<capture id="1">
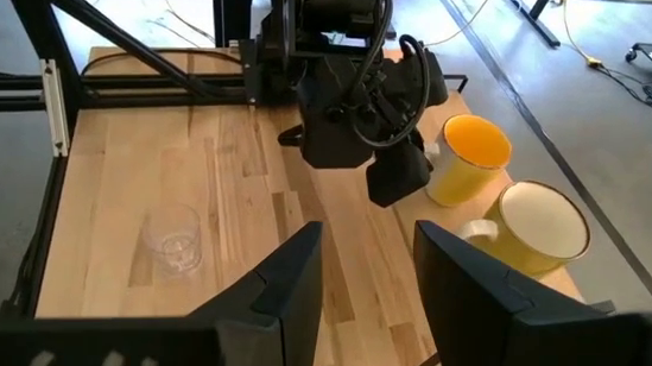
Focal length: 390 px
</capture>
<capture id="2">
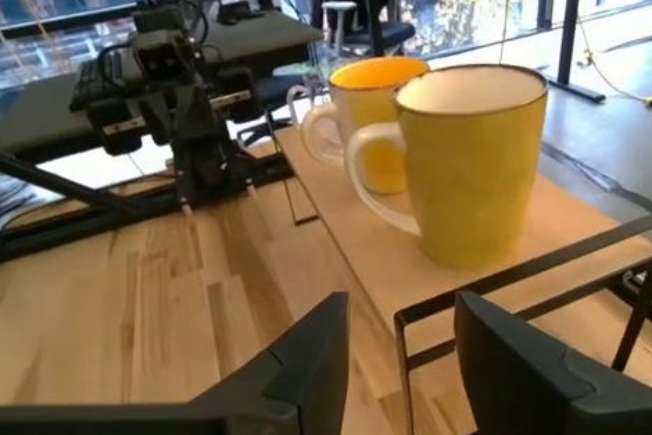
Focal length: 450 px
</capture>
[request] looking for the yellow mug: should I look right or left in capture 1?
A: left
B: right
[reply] B
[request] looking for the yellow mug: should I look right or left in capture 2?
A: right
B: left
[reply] A
